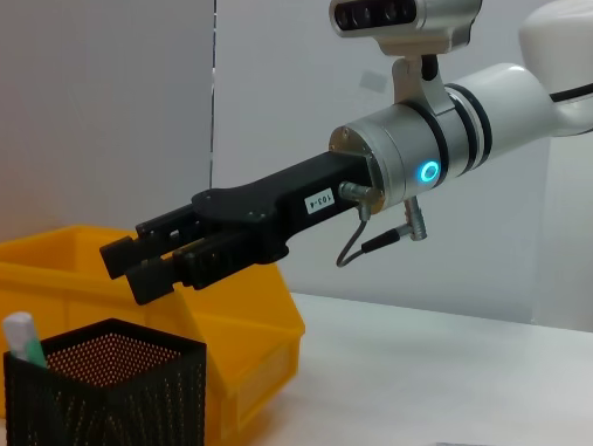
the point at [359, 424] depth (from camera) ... 54.1 centimeters
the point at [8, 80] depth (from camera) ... 54.0 centimeters
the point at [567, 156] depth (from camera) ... 246.4 centimeters
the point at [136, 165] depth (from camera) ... 72.3 centimeters
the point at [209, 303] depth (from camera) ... 58.0 centimeters
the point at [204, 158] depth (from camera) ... 87.2 centimeters
